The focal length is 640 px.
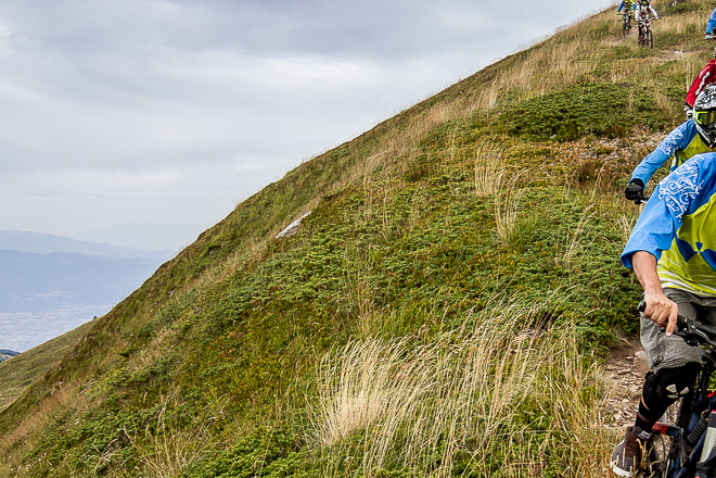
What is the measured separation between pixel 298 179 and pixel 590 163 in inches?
532

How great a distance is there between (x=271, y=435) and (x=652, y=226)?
170 inches

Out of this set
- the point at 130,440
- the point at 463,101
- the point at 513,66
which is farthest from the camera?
the point at 513,66

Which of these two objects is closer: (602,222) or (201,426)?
(201,426)

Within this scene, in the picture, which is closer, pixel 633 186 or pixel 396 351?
pixel 633 186

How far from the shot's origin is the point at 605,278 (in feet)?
26.1

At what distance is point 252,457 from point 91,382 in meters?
9.60

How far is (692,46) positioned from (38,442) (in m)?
22.9

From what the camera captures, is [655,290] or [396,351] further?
[396,351]

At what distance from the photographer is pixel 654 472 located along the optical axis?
13.3 ft

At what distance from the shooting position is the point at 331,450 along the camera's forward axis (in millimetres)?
5699

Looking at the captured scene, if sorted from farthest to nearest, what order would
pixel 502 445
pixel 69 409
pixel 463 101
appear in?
pixel 463 101 → pixel 69 409 → pixel 502 445

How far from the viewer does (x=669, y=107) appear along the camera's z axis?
14.6m

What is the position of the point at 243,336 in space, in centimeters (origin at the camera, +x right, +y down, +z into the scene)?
(-173, 158, 1025)

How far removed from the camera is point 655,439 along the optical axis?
14.2 feet

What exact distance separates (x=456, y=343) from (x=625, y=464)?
9.27ft

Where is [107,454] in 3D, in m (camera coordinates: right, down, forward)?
(-3.32, 2.95, 8.83)

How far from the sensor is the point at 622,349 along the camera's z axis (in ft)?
23.4

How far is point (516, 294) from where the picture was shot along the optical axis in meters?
7.97

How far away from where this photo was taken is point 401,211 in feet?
39.2

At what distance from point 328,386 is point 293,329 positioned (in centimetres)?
300

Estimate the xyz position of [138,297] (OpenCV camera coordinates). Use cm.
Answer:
(-754, 225, 2387)

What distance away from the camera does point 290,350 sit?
8.98m
